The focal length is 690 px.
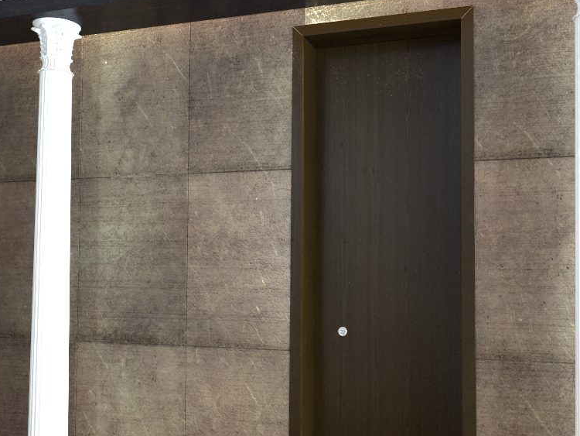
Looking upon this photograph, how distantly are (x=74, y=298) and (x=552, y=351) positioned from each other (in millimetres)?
2783

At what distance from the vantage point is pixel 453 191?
12.3ft

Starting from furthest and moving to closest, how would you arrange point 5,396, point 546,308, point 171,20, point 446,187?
point 5,396 > point 171,20 > point 446,187 > point 546,308

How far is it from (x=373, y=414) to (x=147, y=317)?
56.5 inches

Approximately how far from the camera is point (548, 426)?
328cm

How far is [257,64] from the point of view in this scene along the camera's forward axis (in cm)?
395

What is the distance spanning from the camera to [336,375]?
389 cm

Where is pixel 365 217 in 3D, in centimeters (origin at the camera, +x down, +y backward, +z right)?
(0, -391, 43)

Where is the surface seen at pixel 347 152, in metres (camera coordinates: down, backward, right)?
(-0.37, -3.98, 0.33)

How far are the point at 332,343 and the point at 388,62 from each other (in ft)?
5.37

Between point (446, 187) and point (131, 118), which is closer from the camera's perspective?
point (446, 187)

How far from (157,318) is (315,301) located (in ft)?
3.08

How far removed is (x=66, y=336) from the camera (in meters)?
4.00

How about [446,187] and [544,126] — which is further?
[446,187]

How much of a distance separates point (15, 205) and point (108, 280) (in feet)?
2.81

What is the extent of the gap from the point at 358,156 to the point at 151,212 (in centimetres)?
127

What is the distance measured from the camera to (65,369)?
3983mm

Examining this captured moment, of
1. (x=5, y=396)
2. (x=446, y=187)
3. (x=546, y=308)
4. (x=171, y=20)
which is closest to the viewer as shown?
(x=546, y=308)

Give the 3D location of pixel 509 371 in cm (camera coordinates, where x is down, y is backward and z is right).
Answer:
(76, -336, 109)

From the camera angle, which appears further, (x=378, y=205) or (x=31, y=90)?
(x=31, y=90)

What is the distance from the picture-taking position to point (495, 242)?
343cm

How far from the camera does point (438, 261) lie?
12.3 feet

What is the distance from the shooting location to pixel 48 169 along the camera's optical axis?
401 centimetres
